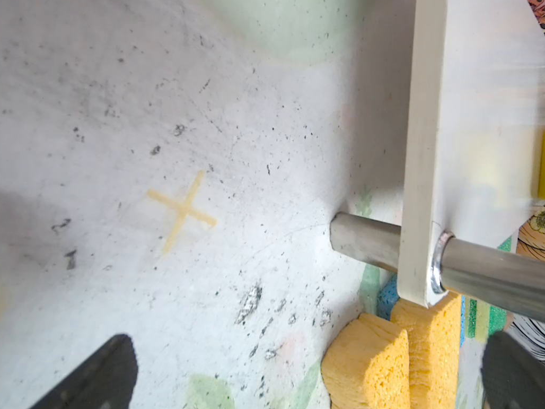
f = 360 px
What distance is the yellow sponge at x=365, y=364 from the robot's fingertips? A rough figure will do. 135 millimeters
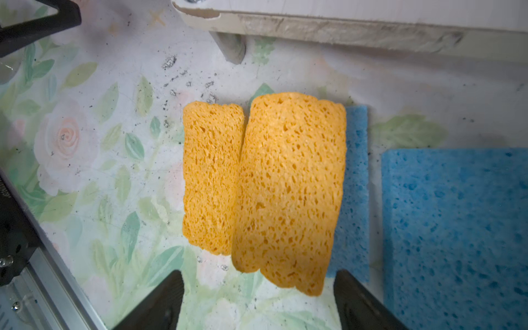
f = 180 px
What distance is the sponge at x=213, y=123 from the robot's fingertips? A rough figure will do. 111 millimeters
